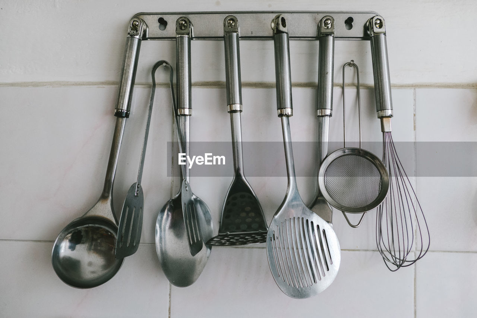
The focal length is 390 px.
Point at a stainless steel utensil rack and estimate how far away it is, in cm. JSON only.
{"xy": [246, 32], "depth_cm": 49.0}
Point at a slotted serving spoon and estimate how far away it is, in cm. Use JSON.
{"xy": [293, 220], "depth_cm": 46.5}
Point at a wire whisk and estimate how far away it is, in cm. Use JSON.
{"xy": [400, 185], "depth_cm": 48.9}
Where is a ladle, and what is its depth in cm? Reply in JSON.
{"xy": [101, 220], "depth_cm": 48.0}
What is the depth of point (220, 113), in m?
0.495
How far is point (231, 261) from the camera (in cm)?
48.9
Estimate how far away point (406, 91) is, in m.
0.492
